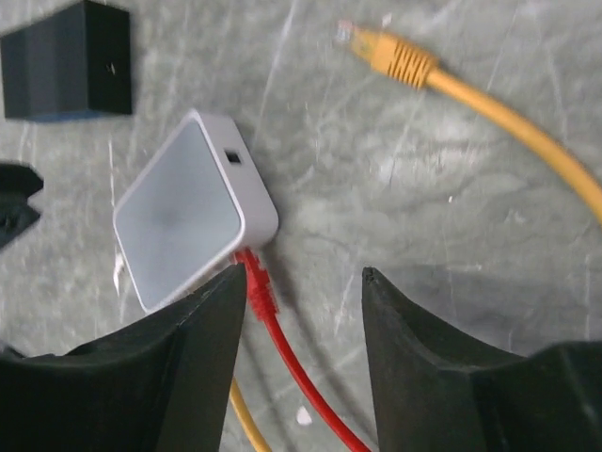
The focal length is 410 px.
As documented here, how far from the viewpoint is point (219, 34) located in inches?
8.35

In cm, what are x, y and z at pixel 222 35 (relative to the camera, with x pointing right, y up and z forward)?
(-4.0, 9.8, 21.1)

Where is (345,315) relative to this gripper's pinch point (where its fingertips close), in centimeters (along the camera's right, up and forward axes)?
(2.0, -2.2, 3.1)

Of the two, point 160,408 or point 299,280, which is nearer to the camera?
point 160,408

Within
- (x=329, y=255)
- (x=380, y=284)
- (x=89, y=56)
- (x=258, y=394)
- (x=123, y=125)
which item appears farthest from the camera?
(x=123, y=125)

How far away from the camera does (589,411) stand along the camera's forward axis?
0.099 feet

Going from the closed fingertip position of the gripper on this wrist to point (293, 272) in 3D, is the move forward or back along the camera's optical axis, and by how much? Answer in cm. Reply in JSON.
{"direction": "forward", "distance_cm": 4.7}

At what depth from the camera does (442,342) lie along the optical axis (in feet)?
0.254

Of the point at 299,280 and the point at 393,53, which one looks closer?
the point at 393,53

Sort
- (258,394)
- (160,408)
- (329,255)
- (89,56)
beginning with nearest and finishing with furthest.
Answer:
(160,408)
(329,255)
(258,394)
(89,56)

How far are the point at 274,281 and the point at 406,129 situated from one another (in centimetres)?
9.8

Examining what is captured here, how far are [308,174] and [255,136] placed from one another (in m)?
0.038

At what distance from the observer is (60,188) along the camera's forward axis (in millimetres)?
345

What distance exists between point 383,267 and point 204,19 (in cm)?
16.2

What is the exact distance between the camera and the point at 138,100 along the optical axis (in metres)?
0.263

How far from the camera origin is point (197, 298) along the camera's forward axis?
10.8cm

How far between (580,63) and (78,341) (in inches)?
15.33

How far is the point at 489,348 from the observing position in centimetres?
7.4

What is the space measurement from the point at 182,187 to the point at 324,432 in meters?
0.137

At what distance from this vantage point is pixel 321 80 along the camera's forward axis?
17.7cm

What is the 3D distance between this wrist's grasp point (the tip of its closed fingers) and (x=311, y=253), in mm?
40

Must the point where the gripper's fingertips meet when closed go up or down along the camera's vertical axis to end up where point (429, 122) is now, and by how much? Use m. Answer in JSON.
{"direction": "up", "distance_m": 0.056}

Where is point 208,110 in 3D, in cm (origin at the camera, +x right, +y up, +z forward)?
(-5.0, 6.3, 22.3)

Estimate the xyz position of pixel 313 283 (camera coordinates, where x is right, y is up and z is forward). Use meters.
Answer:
(0.006, -0.027, 0.189)

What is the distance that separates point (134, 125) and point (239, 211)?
131mm

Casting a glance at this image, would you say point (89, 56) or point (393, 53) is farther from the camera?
point (89, 56)

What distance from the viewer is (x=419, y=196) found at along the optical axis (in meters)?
0.154
